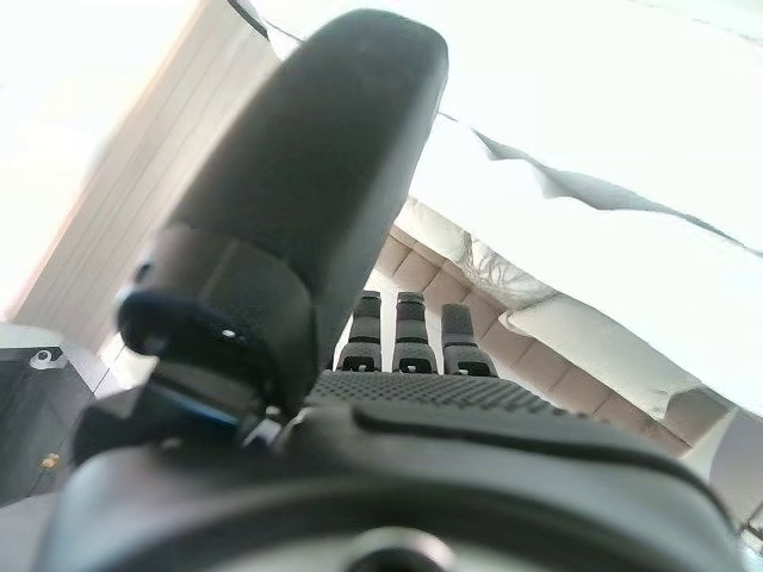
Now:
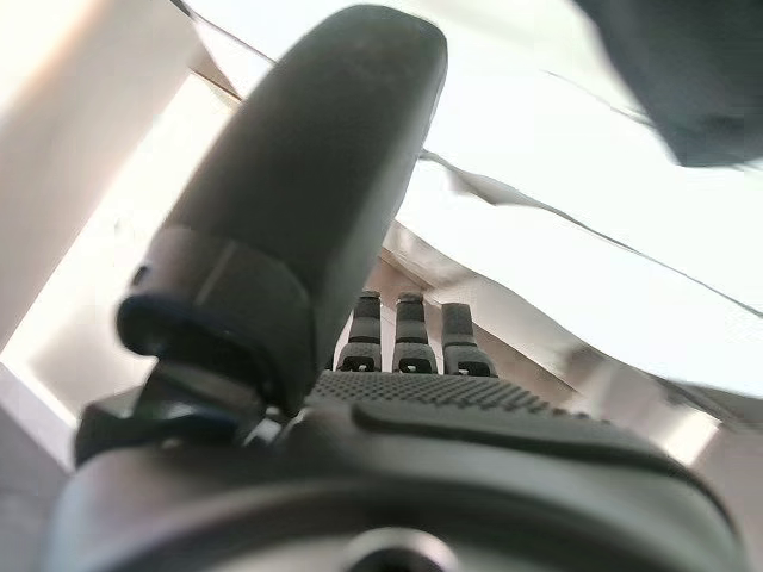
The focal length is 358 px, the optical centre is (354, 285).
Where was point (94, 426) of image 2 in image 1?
on the gripper
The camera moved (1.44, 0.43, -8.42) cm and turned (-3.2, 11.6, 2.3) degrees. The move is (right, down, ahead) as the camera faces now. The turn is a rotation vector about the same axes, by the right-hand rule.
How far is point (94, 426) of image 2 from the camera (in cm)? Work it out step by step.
Same point in image 1: it moves with the camera, so can't triangulate
Estimated depth ≈ 8.7 cm
